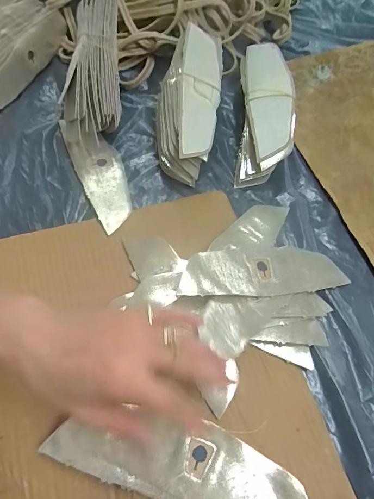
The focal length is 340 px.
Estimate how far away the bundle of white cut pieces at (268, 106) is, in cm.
41.8
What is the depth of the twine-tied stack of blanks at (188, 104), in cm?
40.5
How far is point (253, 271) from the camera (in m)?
0.33
